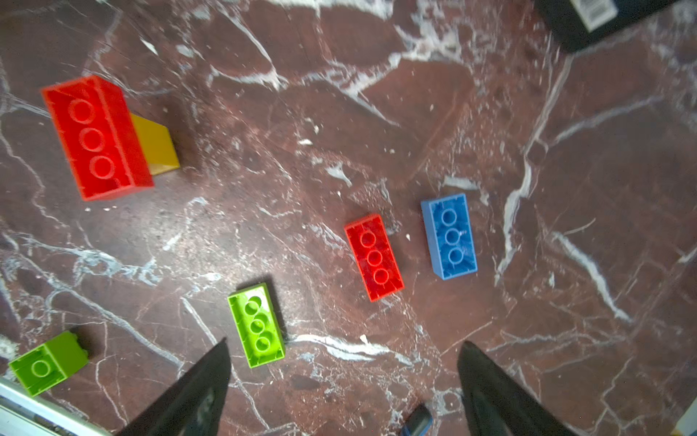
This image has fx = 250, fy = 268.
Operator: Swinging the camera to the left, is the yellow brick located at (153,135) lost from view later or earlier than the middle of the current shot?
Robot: Later.
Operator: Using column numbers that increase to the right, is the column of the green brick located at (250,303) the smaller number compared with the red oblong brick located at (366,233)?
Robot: Yes.
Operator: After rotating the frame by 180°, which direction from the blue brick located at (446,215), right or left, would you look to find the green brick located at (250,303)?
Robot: Right.
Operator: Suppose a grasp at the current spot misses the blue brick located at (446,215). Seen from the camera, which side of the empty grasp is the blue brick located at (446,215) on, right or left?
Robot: Right.
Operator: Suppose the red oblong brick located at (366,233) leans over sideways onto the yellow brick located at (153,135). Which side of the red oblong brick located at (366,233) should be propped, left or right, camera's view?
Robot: Left.
